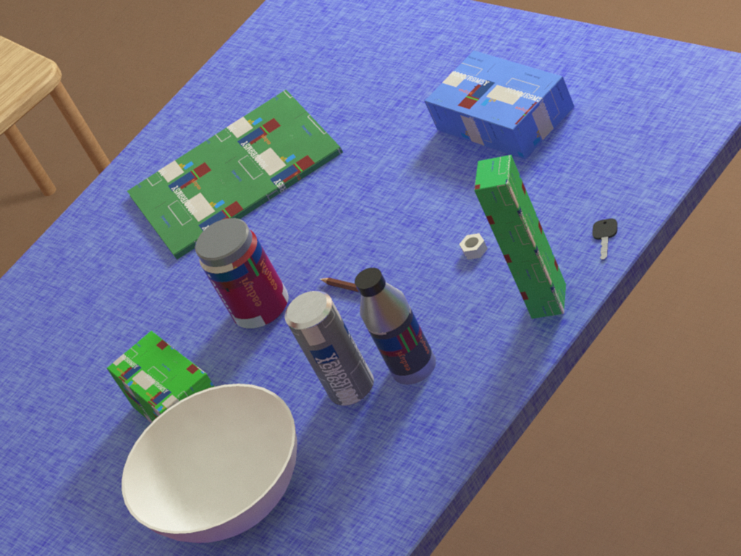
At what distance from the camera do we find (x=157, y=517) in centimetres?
207.6

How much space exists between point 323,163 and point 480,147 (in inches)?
8.17

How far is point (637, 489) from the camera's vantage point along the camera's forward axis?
9.724 feet

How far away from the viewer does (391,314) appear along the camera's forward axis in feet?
6.755

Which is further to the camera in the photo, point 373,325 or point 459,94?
point 459,94

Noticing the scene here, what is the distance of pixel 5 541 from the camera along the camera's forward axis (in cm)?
218.2

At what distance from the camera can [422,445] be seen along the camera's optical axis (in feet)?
6.751

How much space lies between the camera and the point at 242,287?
7.305 feet

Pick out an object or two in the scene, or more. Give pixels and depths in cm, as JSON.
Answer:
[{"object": "box", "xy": [156, 376], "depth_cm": 217.4}, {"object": "bowl", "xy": [212, 464], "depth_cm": 213.9}]

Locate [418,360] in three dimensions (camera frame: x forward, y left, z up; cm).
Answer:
(210.6, -5.1, -8.7)

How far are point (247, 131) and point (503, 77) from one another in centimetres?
36.7

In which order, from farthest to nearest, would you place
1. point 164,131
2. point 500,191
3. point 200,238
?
point 164,131, point 200,238, point 500,191

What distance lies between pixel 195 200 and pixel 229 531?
592mm

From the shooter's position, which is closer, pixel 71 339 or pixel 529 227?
pixel 529 227

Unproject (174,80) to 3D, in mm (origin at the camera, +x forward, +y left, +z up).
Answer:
(4160, 411, 414)

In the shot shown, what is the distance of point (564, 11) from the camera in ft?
12.604

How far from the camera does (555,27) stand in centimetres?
246.9

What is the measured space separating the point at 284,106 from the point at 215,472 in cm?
59.6
